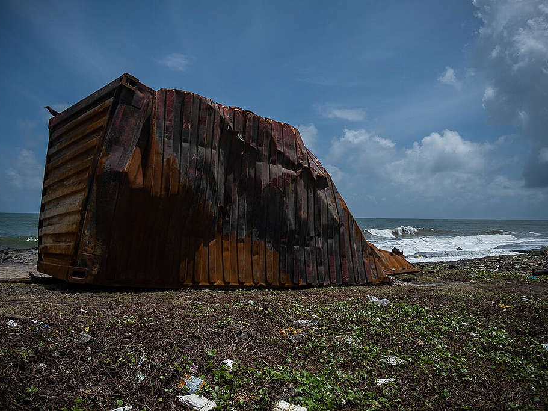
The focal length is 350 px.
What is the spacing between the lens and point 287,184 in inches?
306

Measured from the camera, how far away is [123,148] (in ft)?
18.0

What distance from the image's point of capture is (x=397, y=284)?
9.32 m

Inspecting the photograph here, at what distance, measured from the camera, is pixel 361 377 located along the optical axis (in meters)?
3.76

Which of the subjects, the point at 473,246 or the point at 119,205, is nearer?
the point at 119,205

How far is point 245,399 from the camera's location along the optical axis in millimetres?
3074

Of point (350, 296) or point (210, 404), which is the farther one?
point (350, 296)

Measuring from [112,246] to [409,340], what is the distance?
4.67 metres

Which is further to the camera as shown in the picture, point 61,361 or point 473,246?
point 473,246

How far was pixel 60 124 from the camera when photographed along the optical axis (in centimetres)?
648

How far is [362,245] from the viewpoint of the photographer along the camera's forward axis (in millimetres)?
9121

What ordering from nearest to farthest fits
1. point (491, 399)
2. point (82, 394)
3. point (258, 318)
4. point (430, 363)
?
point (82, 394) < point (491, 399) < point (430, 363) < point (258, 318)

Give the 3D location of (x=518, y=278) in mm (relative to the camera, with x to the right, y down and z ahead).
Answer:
(7990, 2396, 11421)

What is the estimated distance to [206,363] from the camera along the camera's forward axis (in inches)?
137

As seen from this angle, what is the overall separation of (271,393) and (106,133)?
4.43 meters

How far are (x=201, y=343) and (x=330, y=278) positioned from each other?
494 cm

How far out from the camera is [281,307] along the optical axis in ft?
18.4

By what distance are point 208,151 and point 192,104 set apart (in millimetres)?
875

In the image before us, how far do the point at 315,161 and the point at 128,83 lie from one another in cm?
480

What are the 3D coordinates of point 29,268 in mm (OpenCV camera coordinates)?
(-7906, 2043, 11136)

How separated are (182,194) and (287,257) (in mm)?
2837

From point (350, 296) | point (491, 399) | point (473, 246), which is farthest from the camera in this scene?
point (473, 246)

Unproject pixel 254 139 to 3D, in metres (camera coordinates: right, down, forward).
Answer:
(-0.42, -1.39, 7.34)
